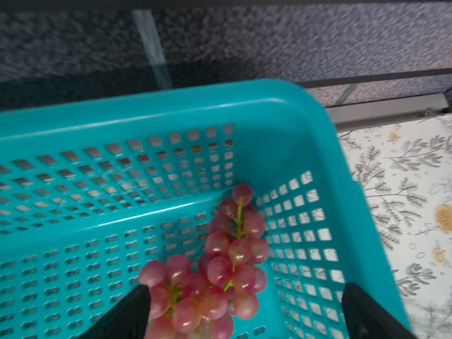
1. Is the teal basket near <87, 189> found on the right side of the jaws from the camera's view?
no
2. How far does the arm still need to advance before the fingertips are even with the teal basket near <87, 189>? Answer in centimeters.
7.0 cm
